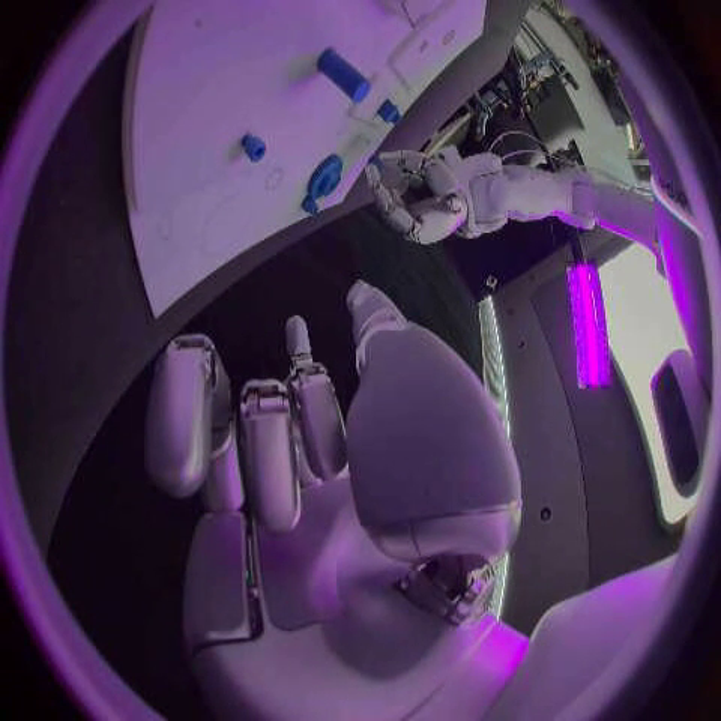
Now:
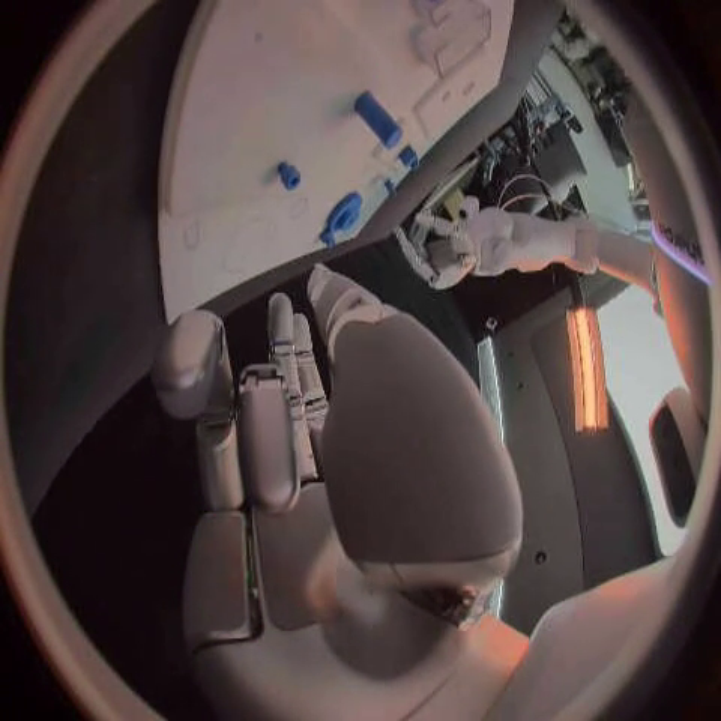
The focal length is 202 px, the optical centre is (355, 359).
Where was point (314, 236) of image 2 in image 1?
[295, 205]
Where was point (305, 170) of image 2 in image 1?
[271, 138]
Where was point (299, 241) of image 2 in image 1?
[280, 212]
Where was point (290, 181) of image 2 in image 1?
[255, 152]
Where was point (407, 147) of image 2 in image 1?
[386, 102]
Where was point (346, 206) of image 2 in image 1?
[325, 170]
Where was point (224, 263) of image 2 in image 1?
[203, 247]
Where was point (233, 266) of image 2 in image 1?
[213, 248]
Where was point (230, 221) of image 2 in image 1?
[202, 204]
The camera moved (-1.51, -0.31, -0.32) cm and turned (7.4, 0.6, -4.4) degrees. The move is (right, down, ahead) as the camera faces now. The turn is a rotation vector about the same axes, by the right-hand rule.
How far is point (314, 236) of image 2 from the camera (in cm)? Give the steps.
Same point in image 1: (295, 205)
Lens distortion: too large to triangulate
Depth by eye ≈ 27.6 cm
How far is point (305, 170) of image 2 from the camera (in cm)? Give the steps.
Same point in image 1: (271, 138)
Lens distortion: too large to triangulate
Depth by eye ≈ 14.9 cm
